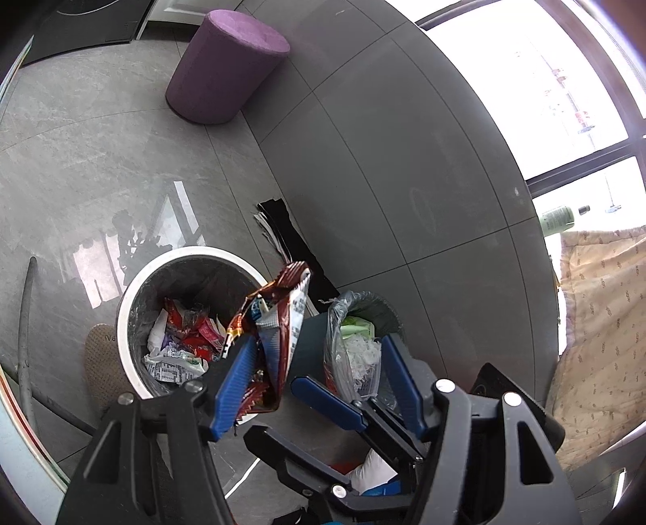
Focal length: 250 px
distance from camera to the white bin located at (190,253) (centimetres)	29.8
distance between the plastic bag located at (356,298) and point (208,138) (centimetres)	68.1
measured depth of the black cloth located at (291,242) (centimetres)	77.9
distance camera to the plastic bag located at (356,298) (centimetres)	48.8
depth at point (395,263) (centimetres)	68.0
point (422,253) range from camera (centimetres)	62.2
